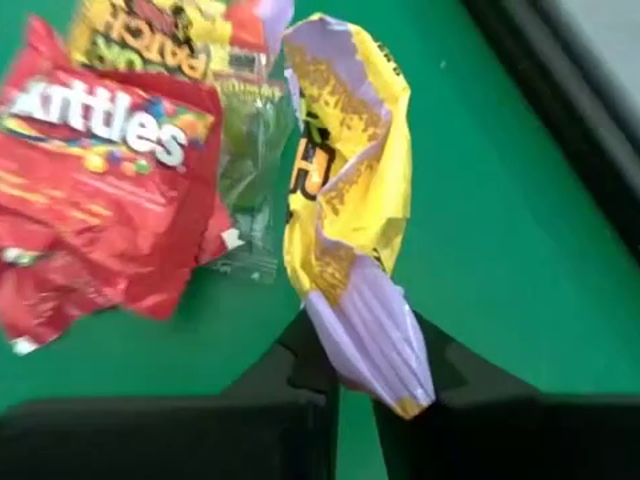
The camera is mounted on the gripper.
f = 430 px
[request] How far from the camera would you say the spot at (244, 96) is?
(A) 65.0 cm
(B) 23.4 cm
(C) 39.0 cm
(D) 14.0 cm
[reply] D
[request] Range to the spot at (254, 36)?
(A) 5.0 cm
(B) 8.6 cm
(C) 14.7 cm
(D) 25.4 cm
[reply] C
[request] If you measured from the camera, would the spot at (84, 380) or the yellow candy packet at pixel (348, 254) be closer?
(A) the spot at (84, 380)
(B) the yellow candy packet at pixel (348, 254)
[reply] B
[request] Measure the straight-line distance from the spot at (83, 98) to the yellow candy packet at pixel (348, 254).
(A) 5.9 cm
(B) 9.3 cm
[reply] B
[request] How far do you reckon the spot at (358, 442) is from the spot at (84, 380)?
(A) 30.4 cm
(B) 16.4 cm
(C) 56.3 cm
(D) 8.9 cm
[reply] D
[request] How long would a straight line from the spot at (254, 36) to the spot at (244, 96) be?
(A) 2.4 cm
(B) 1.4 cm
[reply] A
